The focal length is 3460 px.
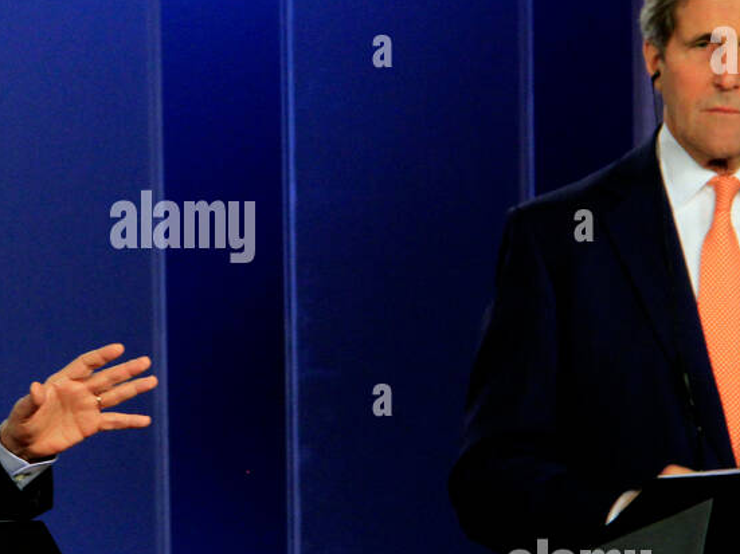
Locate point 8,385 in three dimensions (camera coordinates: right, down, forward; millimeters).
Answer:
(-947, 285, 9055)

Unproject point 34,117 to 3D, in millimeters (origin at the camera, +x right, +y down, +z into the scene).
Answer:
(-884, -421, 9100)

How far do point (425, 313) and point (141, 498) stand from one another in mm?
891

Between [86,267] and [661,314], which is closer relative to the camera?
[661,314]

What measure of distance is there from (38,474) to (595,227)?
1.38 meters

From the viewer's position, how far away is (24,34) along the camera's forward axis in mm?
9092

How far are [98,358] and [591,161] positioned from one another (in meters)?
3.94

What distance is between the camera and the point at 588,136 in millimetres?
8975

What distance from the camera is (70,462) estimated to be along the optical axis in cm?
906

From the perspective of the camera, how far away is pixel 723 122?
20.3ft

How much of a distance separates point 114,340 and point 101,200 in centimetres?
37

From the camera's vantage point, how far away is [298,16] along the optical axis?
903 cm

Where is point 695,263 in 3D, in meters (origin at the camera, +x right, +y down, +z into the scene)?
(0.57, -0.02, 6.15)

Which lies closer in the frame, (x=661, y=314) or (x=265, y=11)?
(x=661, y=314)

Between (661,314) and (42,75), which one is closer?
(661,314)

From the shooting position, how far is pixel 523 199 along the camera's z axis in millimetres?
9059

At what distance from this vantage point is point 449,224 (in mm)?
9017

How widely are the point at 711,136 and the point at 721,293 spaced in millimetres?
305

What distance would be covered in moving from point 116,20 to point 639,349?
342 cm

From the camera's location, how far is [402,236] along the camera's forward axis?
29.5ft

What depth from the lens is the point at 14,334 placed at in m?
9.09
